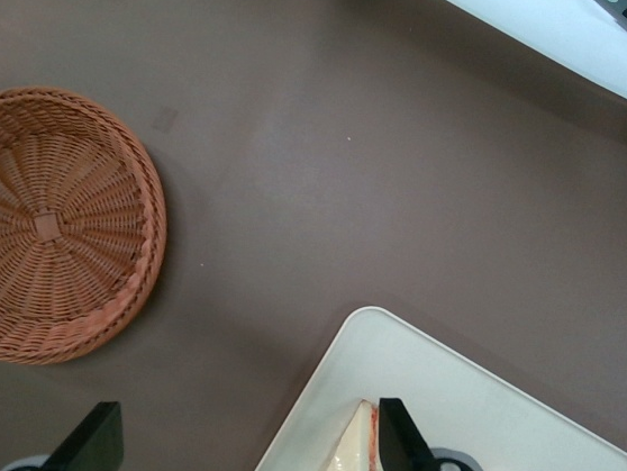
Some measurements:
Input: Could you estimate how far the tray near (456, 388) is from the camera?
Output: 0.492 metres
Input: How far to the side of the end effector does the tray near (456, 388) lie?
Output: right by 0.215 metres
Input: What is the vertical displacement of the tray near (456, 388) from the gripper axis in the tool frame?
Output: down by 0.162 metres
